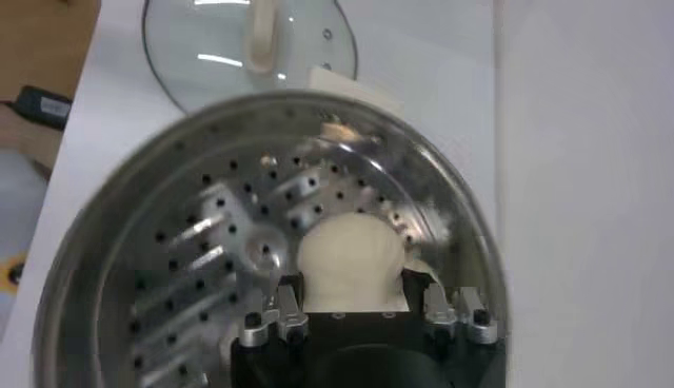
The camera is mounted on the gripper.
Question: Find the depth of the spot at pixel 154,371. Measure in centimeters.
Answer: Roughly 24.4 cm.

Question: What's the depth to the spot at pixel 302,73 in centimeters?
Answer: I'd say 49.4 cm.

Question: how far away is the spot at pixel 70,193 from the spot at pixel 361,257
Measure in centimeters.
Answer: Estimated: 35.0 cm.

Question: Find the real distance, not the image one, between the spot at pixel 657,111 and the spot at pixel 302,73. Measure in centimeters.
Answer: Roughly 43.4 cm.

